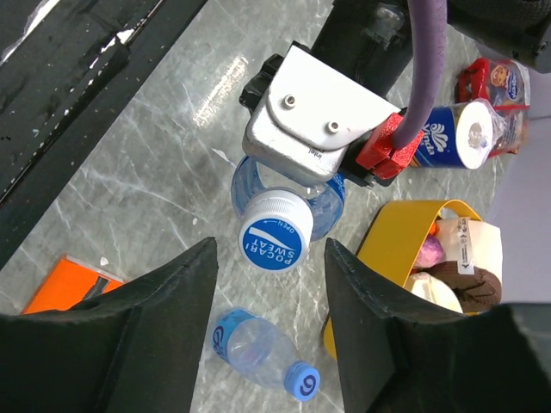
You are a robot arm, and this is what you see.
So, are my fingers currently right of the bottle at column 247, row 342? yes
Looking at the image, is the blue cap at column 303, row 379 to the left or to the right of the gripper's fingertips? right
Does pushing the gripper 2 centimeters ahead make its fingertips overshoot the bottle? no
